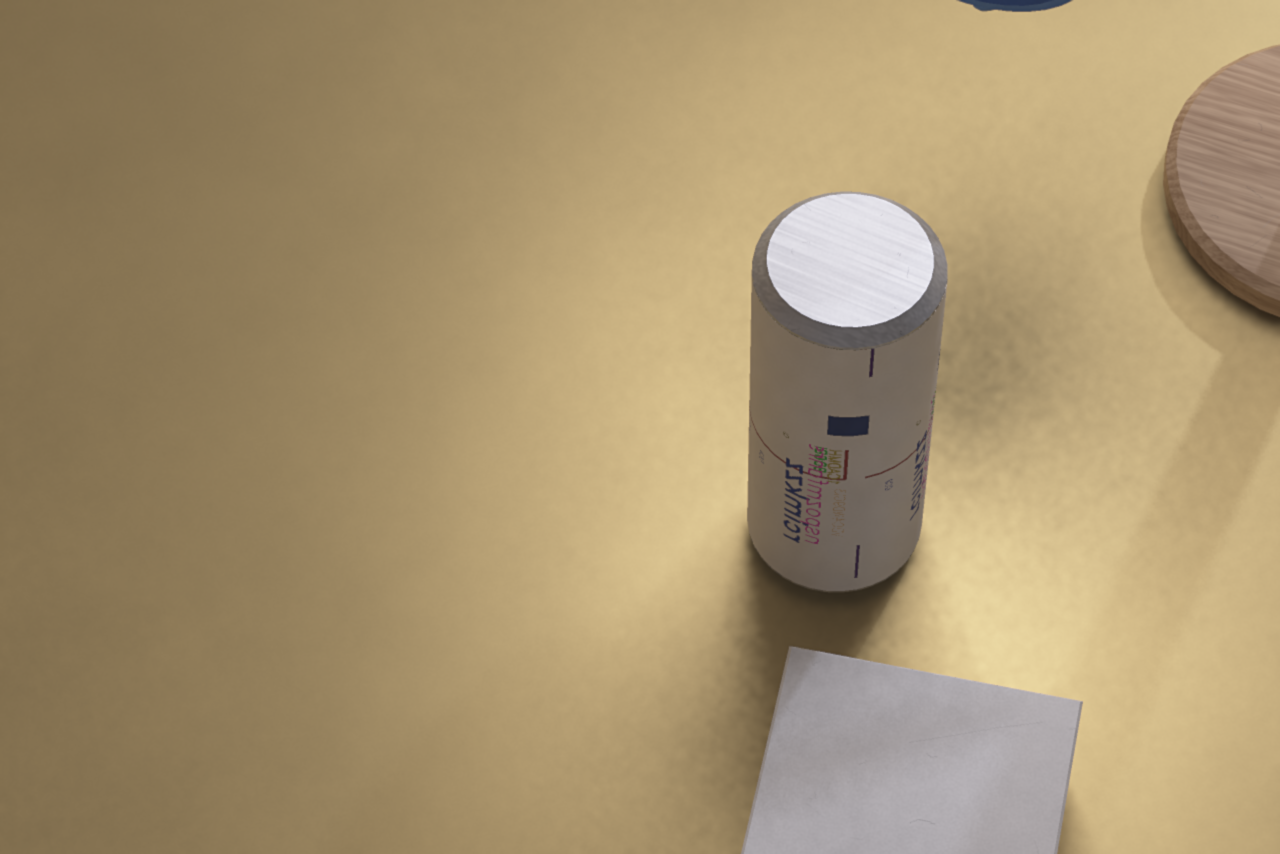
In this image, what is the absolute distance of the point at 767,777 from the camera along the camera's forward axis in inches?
34.01

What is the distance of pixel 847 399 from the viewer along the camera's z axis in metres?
0.861

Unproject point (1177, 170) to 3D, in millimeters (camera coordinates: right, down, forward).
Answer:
(174, -83, 1021)

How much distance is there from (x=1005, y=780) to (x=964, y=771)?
0.011 metres

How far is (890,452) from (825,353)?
0.181ft

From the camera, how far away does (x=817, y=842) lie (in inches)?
33.56

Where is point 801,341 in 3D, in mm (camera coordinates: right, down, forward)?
(43, -23, 845)

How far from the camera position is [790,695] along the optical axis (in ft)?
2.881

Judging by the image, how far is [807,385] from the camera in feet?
2.822

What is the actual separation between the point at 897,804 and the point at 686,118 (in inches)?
11.39

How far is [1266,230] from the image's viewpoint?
1006mm

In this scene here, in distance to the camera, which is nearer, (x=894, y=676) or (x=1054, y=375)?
(x=894, y=676)

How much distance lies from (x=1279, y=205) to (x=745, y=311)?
6.87 inches

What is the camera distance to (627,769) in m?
0.918

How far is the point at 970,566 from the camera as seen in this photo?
0.955m

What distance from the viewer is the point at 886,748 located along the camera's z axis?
868 mm

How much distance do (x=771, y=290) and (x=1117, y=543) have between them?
0.171 metres

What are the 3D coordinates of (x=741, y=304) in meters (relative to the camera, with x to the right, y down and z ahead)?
(0.032, -0.039, 1.011)

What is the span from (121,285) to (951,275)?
0.267 m

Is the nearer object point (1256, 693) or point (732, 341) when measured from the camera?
point (1256, 693)

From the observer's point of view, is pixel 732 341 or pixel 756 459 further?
pixel 732 341
